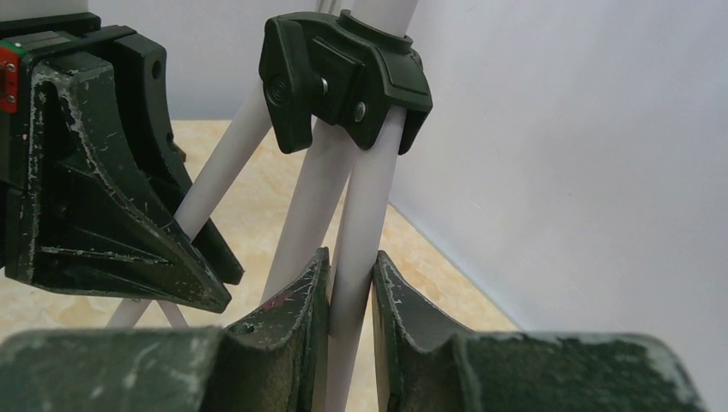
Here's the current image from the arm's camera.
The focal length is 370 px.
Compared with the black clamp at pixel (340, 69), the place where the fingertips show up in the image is lower.
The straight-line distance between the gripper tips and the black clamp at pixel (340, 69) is 7.2 cm.
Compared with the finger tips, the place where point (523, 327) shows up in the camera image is lower.
